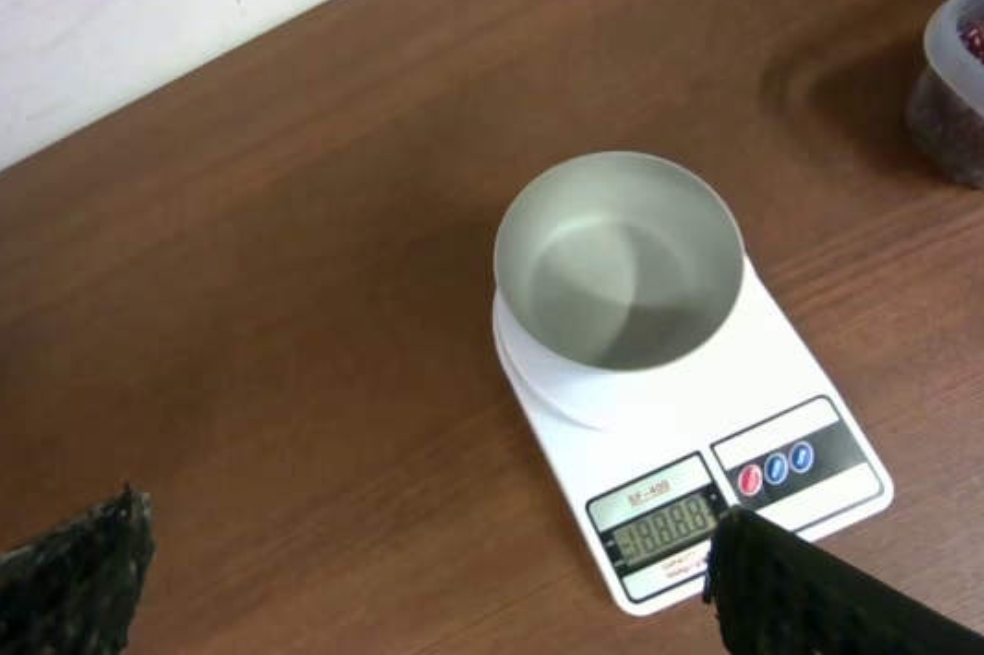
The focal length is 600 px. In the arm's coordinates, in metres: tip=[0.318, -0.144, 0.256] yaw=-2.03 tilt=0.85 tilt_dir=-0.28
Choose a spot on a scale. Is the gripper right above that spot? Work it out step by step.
Scale: pixel (737, 432)
Going straight down, the gripper lands at: (527, 554)
Gap right in the picture ≈ 0.115 m
Gap up in the picture ≈ 0.061 m
Picture right, in the arm's axes = (cos(yaw), sin(yaw)) = (cos(-2.03), sin(-2.03)) = (-0.443, -0.896)
Picture up, in the arm's axes = (-sin(yaw), cos(yaw)) = (0.896, -0.443)
Move = gap right × picture right + gap up × picture up = 0.115 × (-0.443, -0.896) + 0.061 × (0.896, -0.443) = (0.004, -0.130) m
Target = tip + move = (0.318, -0.144) + (0.004, -0.130) = (0.322, -0.274) m
Distance to move = √(0.004² + (-0.130)²) = 0.130 m
Lined up (within 0.02 m)? 0.130 ≥ 0.02, so no
